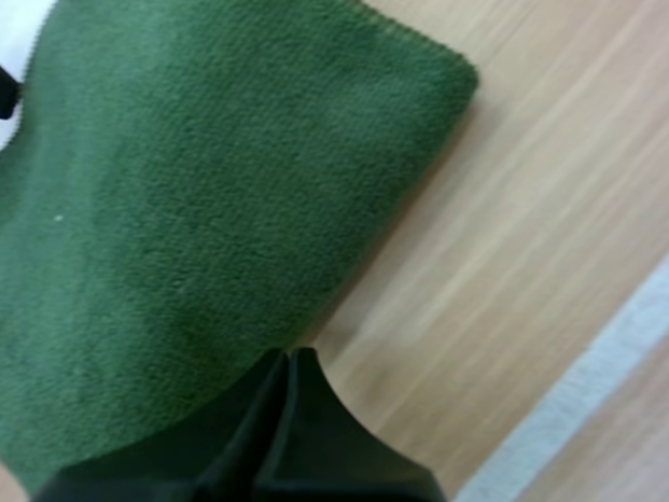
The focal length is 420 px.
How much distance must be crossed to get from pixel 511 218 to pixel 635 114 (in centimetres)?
4.8

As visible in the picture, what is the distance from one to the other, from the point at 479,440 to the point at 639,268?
69mm

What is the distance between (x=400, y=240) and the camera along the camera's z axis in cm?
14.3

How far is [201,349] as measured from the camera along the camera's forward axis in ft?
0.384

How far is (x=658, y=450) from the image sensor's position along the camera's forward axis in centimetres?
11.0

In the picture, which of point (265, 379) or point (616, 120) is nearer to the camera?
point (265, 379)

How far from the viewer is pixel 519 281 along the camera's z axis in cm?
12.8

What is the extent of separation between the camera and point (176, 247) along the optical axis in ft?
0.400

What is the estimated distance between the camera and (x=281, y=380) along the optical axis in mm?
96

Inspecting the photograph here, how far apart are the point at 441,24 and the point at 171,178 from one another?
0.110m

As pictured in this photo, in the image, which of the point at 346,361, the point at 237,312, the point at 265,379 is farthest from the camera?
the point at 346,361

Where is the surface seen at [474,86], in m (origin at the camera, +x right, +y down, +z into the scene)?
(0.044, -0.052, 0.131)

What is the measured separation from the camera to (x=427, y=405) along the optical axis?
132 millimetres

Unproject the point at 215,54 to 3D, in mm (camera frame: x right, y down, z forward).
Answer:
(-34, -57, 121)

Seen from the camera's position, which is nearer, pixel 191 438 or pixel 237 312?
pixel 191 438

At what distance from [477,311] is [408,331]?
23mm

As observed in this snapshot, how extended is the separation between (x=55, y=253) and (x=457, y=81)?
0.462ft

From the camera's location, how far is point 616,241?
12.1 centimetres

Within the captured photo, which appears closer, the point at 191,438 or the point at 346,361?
the point at 191,438

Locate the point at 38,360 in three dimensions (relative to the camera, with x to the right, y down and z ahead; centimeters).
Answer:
(-9.4, 3.5, 13.2)

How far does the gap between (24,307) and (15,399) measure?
0.029 meters

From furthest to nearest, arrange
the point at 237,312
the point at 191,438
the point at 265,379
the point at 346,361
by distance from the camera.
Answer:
the point at 346,361 → the point at 237,312 → the point at 265,379 → the point at 191,438

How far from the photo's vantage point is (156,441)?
6.2cm
